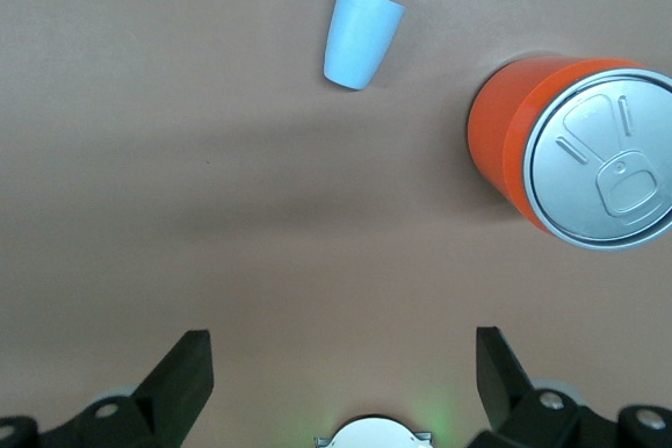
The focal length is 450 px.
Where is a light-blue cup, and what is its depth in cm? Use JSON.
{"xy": [365, 23], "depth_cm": 49.8}
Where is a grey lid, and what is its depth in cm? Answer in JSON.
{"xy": [620, 149], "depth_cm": 38.8}
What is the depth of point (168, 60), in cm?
56.4
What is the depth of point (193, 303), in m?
0.652
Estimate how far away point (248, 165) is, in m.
0.600
